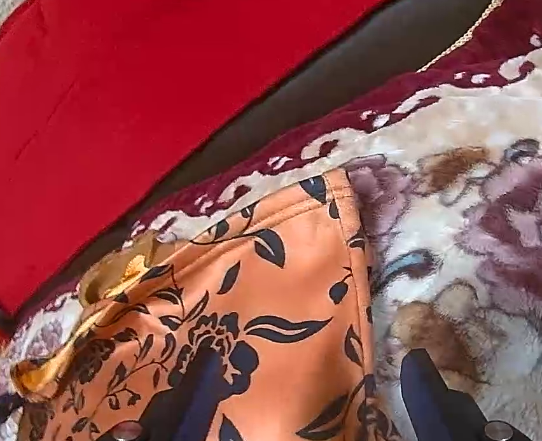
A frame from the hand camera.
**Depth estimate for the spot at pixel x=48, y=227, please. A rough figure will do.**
71 centimeters

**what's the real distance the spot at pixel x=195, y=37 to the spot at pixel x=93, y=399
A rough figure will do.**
46 centimeters

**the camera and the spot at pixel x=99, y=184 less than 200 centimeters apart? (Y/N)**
Y

